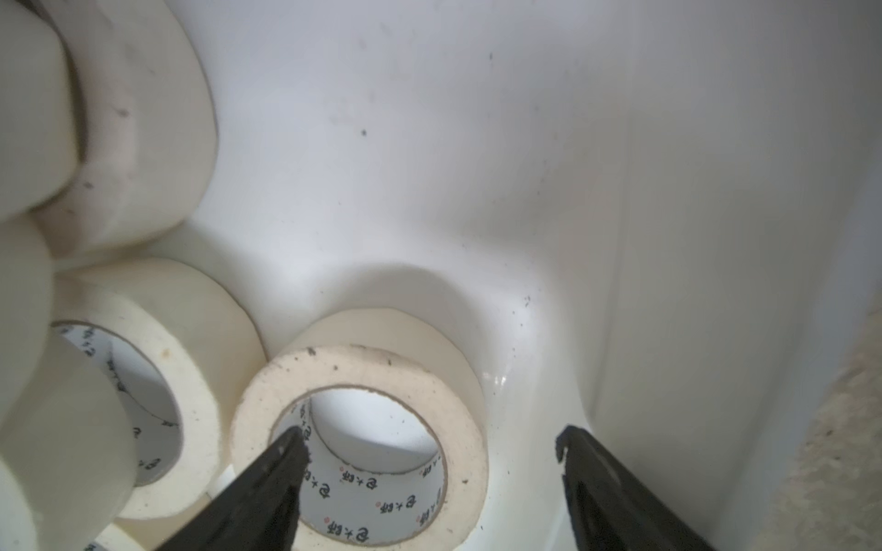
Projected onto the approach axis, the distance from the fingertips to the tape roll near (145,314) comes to 42 mm.
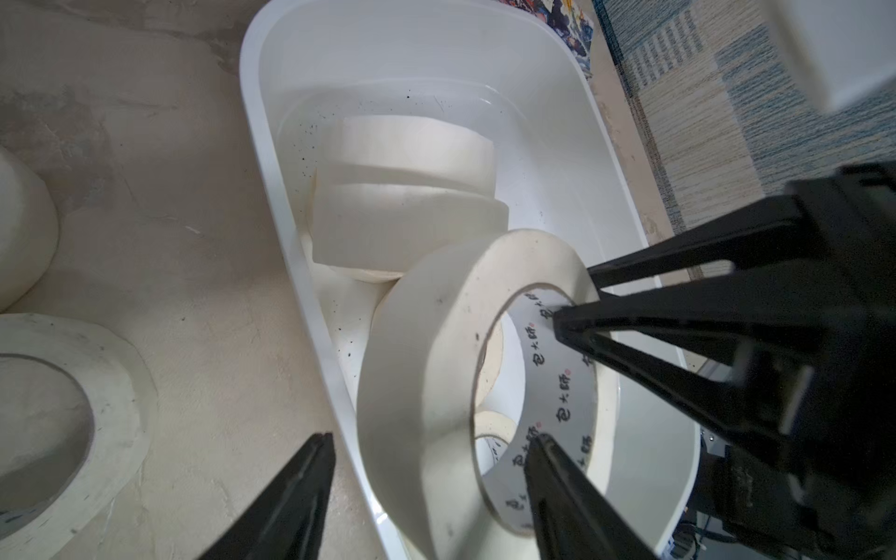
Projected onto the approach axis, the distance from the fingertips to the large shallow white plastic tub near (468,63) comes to 300 mm.
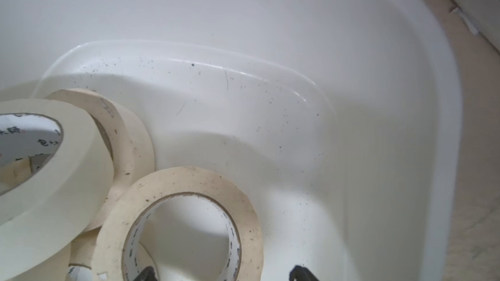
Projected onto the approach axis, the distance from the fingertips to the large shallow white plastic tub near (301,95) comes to 125 mm.
